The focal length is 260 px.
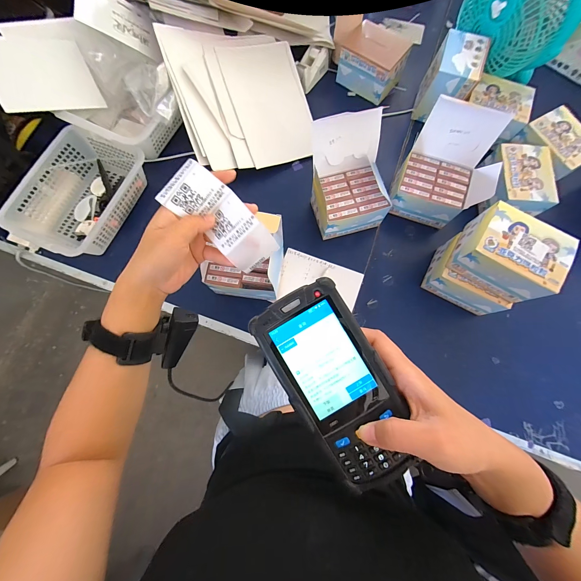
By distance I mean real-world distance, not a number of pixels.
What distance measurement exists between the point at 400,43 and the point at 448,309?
0.646m

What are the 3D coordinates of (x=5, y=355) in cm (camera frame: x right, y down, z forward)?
(-130.0, 29.4, 120.9)

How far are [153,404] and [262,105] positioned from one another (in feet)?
4.297

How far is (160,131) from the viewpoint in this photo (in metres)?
0.604

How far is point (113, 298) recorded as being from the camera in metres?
0.257

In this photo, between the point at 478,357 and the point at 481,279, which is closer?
the point at 481,279

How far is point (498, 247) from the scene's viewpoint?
0.417m

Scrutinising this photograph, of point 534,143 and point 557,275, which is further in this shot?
point 534,143

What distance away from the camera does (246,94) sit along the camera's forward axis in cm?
62.1

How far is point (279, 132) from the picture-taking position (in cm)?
63.5

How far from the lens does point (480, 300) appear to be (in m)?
0.509

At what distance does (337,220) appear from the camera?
1.729 ft

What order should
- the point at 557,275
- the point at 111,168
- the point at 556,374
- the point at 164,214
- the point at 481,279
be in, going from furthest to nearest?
the point at 111,168 > the point at 556,374 > the point at 481,279 > the point at 557,275 > the point at 164,214

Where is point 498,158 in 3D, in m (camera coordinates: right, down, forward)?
(0.452, -0.287, 0.571)

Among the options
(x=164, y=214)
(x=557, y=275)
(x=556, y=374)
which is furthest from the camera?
(x=556, y=374)

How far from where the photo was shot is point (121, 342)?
257mm

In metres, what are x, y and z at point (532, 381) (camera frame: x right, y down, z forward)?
(0.497, 0.185, 0.539)

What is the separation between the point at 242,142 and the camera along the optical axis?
0.613 metres

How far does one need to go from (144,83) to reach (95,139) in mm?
160

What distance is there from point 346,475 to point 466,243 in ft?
1.455

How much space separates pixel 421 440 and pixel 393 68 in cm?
80.0

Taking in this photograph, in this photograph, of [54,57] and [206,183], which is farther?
[54,57]

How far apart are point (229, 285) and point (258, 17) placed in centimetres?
69.5
